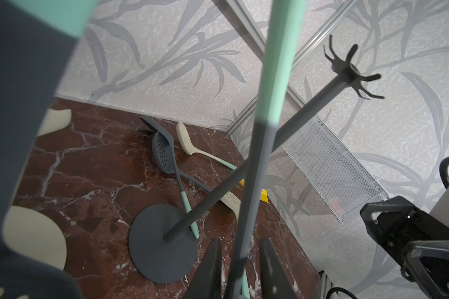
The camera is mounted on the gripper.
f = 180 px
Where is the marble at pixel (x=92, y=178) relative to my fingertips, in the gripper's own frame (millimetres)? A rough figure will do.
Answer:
Move 269 millimeters left, 110 millimeters down and 200 millimeters forward.
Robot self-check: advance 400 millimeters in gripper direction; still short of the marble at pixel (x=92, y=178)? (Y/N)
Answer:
N
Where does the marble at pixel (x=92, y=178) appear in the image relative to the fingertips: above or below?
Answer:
The marble at pixel (x=92, y=178) appears above the fingertips in the image.
